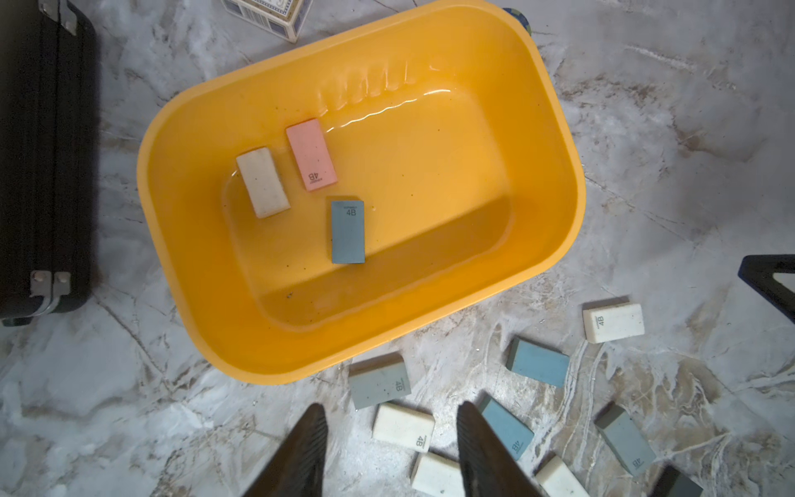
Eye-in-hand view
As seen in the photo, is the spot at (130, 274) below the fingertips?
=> No.
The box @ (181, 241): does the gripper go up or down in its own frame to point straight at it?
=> You'd move up.
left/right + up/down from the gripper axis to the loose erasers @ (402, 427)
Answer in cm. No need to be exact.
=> Right by 1 centimeter and down by 11 centimeters.
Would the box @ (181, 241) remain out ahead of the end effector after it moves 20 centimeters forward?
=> No.
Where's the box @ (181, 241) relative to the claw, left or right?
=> Left.
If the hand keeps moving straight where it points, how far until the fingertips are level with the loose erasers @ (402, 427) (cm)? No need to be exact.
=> About 7 centimeters.
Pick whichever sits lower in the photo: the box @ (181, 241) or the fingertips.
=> The fingertips are lower in the photo.
